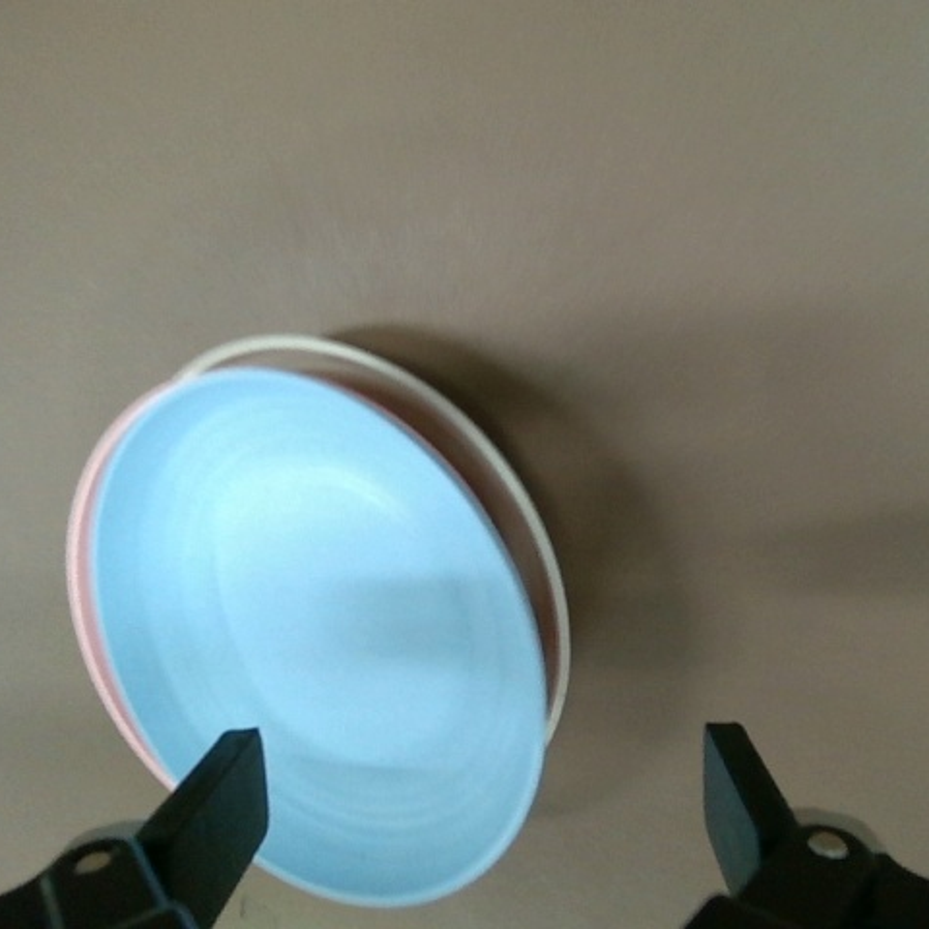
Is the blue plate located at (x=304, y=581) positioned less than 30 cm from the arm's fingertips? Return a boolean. True
